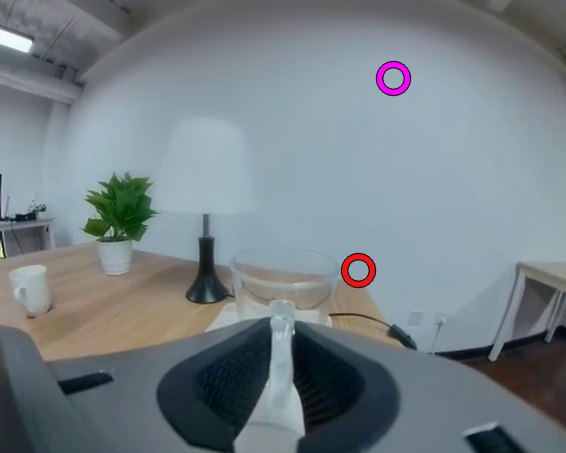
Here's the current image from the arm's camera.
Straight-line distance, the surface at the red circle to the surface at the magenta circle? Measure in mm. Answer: 1122 millimetres
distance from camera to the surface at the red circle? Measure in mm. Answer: 962 millimetres
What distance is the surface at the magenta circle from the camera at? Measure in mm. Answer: 826 millimetres
